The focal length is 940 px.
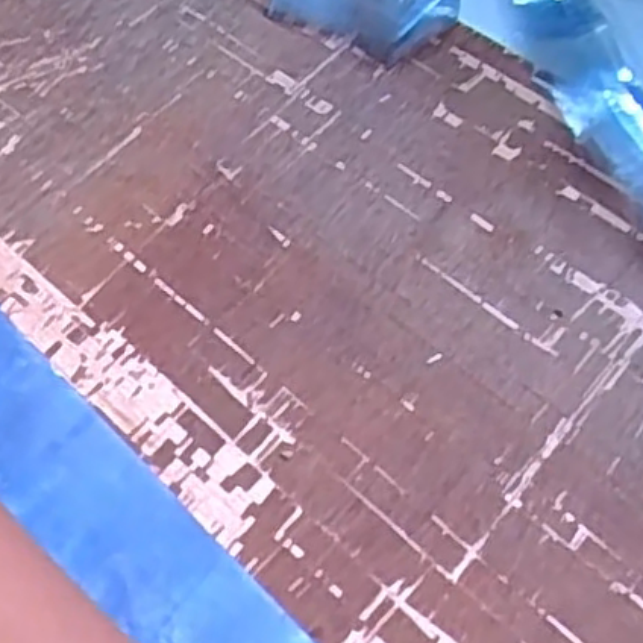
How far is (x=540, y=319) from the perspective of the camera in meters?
0.51

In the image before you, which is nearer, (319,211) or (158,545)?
(158,545)

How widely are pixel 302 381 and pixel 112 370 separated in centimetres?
10.3

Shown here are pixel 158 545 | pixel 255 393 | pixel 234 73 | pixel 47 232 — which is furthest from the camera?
pixel 234 73

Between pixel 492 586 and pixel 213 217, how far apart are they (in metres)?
0.25

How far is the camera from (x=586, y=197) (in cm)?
54.1

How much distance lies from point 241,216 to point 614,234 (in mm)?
214

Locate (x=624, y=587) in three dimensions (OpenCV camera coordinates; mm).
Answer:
(136, 118, 445)

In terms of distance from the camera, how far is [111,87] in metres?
0.61

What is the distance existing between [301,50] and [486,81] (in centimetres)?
12.3

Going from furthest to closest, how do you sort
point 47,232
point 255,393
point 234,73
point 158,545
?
point 234,73, point 47,232, point 255,393, point 158,545

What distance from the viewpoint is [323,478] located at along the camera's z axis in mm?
477

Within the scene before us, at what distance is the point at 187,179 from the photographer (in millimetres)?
565

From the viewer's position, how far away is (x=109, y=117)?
59.5 cm

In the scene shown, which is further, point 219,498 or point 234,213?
point 234,213

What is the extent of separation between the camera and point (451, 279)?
1.709 ft

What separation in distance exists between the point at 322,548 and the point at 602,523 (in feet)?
0.43

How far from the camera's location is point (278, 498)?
18.72 inches

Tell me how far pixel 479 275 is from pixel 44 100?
12.06 inches

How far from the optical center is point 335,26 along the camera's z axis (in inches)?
23.96

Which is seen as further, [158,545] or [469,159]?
[469,159]

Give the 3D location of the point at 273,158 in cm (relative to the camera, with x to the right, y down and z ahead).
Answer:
(-2.9, -10.0, 56.7)

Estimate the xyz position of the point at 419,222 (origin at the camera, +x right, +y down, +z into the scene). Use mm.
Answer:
(56, -58, 540)
